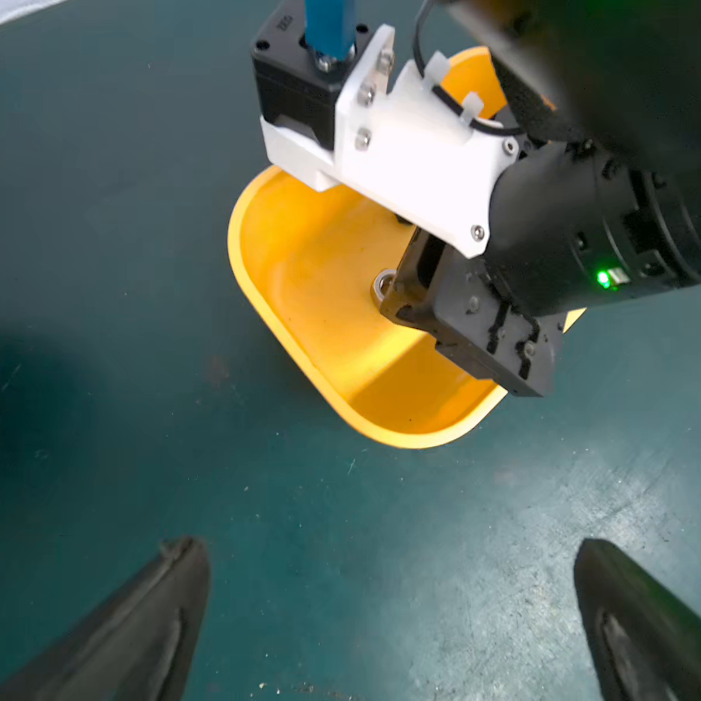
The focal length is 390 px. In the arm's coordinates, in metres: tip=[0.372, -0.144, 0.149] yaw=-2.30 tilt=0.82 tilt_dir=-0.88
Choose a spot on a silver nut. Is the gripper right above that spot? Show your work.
Silver nut: at (365, 96)
Going straight down, the gripper lands at: (355, 517)
Gap right in the picture ≈ -0.010 m, ignoring height (the point only appears right of the landing spot because of the viewpoint)
Gap up in the picture ≈ 0.119 m
Picture right, in the arm's axes = (cos(yaw), sin(yaw)) = (cos(-2.30), sin(-2.30)) = (-0.666, -0.746)
Picture up, in the arm's axes = (-sin(yaw), cos(yaw)) = (0.746, -0.666)
Move = gap right × picture right + gap up × picture up = -0.010 × (-0.666, -0.746) + 0.119 × (0.746, -0.666) = (0.095, -0.072) m
New position = tip + move = (0.372, -0.144) + (0.095, -0.072) = (0.467, -0.216) m
Length of the move = √(0.095² + (-0.072)²) = 0.119 m
Lined up (within 0.02 m)? 0.119 ≥ 0.02, so no
